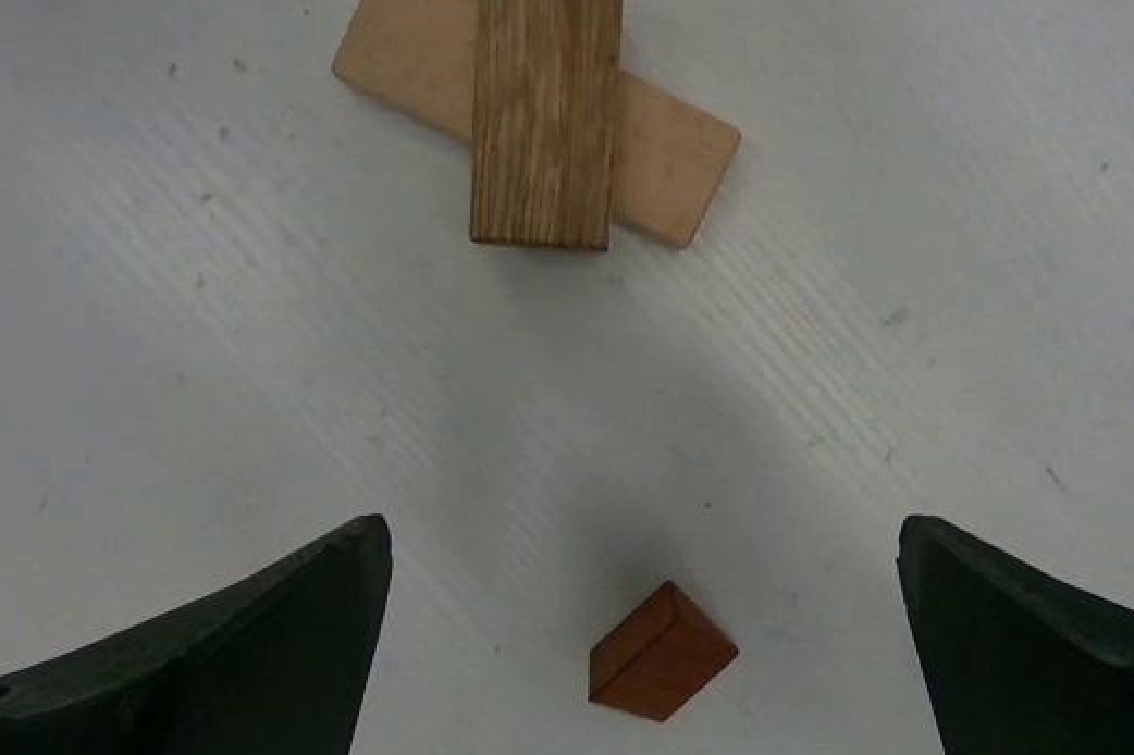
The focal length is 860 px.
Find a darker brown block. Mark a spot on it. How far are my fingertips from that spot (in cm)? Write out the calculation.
Where the fingertips would meet: pixel (651, 515), depth ≈ 14.9 cm
Darker brown block: pixel (664, 653), depth ≈ 20.4 cm
Ahead = object depth − fingertip depth = 20.4 − 14.9 = 5.5 cm
Right of the fingertips ≈ 0.3 cm
Down from the fingertips ≈ 4.0 cm
Total distance = √(ahead² + right² + down²) = √(5.5² + 0.3² + 4.0²) = 6.8 cm
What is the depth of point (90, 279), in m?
0.20
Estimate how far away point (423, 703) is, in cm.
21.9
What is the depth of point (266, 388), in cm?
20.8
